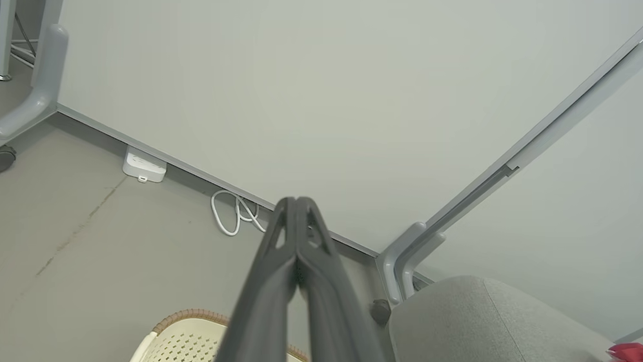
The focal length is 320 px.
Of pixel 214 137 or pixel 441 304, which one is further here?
pixel 214 137

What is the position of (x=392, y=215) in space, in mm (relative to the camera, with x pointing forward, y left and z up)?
(890, -199, -96)

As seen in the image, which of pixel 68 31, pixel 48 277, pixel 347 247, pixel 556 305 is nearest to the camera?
pixel 48 277

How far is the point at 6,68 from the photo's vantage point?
716 millimetres

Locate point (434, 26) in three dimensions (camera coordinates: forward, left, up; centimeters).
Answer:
(61.8, -21.7, 29.8)

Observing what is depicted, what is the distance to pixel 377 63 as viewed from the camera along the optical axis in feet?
2.140

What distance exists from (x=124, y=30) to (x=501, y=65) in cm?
76.1

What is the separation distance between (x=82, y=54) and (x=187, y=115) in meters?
0.234

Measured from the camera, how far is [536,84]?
2.266 ft

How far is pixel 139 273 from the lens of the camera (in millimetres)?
583

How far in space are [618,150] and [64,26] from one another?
127.9cm

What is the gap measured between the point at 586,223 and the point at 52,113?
1424 mm

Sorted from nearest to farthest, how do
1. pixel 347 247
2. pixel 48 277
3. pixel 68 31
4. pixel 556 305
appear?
pixel 48 277, pixel 68 31, pixel 347 247, pixel 556 305

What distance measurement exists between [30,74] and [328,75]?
2.633 ft

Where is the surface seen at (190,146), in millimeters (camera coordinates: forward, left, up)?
(739, 313, 82)

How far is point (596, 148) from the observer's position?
78.6cm

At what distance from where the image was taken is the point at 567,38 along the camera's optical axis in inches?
25.14

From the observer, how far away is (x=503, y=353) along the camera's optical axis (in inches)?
19.57

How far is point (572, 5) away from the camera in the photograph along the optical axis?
1.978 feet

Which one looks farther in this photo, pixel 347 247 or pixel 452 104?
pixel 347 247

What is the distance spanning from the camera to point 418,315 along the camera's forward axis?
25.59 inches

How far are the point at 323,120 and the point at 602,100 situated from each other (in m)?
0.624

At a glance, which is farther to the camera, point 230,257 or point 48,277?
point 230,257
